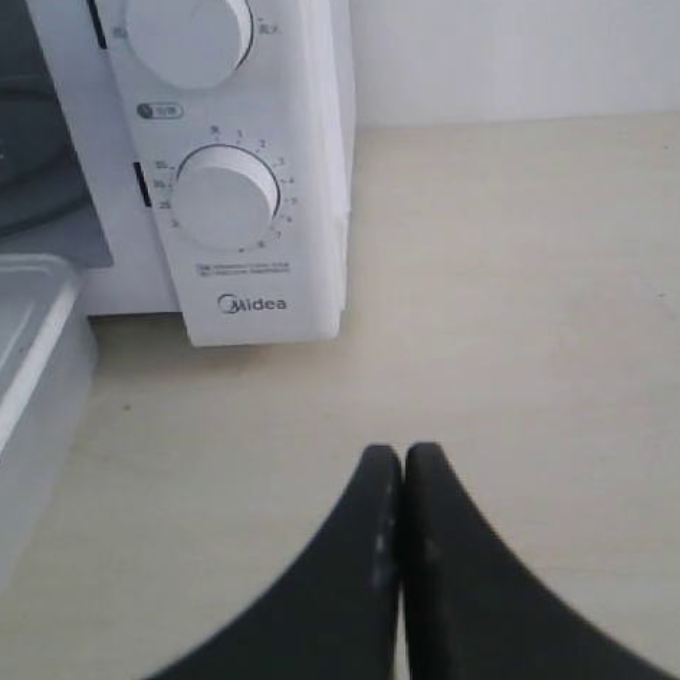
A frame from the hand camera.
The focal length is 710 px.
**Do you know how wide the dial panel @ 230,191 is? Round it.**
0.05 m.

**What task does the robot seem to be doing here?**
It may be about to work with the appliance, but the gripper isn't touching anything in view, so the exact task isn't clear.

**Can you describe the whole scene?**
The right side of a white appliance with two dials stands at the upper left of a light-coloured surface, in front of a white wall. A pale, raised-edge object is partly visible at the left edge. Two dark gripper fingers come up from the bottom, and the right side of the surface is mostly clear.

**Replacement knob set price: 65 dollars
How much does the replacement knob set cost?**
65 dollars

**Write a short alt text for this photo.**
A white Midea microwave with two round knobs sits on a pale wood-look surface, with dark gripper fingers in the foreground.

